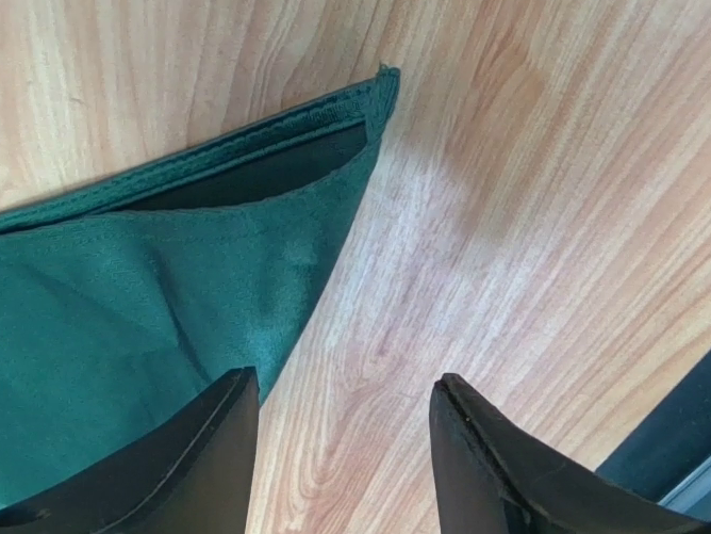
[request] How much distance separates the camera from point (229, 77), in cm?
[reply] 14.6 cm.
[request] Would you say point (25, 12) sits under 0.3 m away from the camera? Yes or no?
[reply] Yes.
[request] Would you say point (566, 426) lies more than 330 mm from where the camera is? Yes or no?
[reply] No.
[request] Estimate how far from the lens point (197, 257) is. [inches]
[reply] 6.8 in.
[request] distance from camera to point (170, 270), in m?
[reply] 0.178 m.
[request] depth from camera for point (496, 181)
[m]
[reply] 0.150 m.
